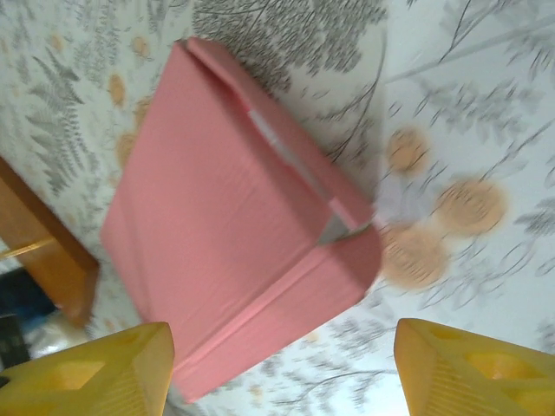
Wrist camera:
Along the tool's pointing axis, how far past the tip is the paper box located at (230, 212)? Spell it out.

eight centimetres

